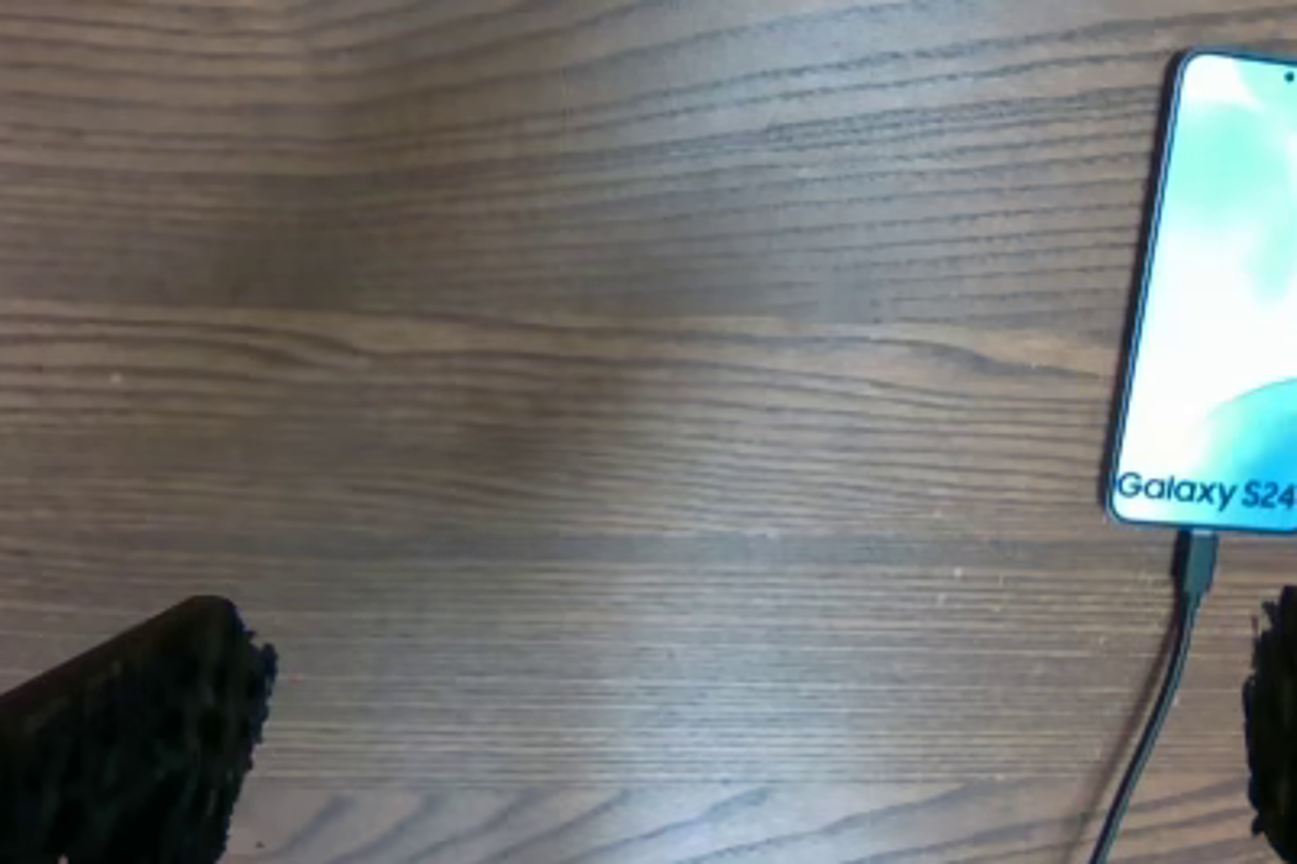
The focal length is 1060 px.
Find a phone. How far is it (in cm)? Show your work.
Pixel: (1279, 124)
Edges: (1208, 528), (1288, 59)
Apparent span = √((1288 − 1208)² + (528 − 59)²) = 476 px
Real span ≈ 15.6 cm
Distance from the camera = focal length × real span / apparent span = 1060 × 15.6 / 476 = 34.7 cm
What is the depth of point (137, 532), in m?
0.323
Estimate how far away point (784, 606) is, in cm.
35.2
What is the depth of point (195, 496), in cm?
32.4
